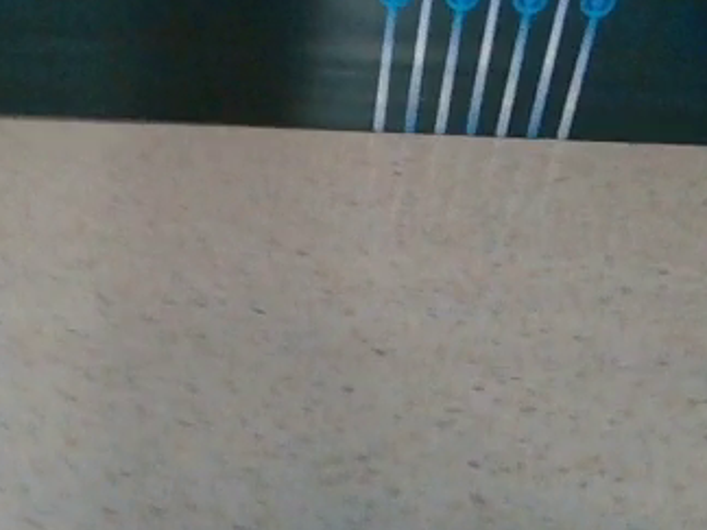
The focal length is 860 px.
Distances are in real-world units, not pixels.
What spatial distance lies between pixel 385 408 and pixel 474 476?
4.5 cm

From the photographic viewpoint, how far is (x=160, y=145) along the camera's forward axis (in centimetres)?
48.3

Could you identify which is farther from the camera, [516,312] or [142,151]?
[142,151]

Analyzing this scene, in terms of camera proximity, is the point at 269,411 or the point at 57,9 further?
the point at 57,9

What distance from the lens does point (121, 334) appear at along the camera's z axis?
1.200 ft

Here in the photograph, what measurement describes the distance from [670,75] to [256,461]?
0.337 metres

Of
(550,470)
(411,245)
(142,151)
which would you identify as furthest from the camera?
(142,151)

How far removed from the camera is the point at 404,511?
1.021ft

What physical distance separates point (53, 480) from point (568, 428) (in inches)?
7.89

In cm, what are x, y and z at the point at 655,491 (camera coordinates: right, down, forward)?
(11.2, 8.5, 32.9)

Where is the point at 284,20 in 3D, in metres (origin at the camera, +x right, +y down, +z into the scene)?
(-0.038, -0.135, 0.470)

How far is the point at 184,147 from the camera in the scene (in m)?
0.485

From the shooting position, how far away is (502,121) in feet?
1.695

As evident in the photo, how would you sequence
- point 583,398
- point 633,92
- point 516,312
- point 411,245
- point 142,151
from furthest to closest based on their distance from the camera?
point 633,92 > point 142,151 > point 411,245 > point 516,312 > point 583,398

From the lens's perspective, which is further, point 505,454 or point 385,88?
point 385,88

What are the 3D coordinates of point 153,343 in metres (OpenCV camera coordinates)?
(-0.086, 0.034, 0.363)

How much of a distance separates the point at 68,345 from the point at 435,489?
16.4 centimetres

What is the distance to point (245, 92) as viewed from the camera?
49.5 cm

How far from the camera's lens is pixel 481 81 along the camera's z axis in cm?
50.0

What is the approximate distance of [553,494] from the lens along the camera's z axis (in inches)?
12.73

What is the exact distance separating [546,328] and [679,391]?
60mm

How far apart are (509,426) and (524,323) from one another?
63 mm

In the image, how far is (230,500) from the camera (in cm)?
30.7
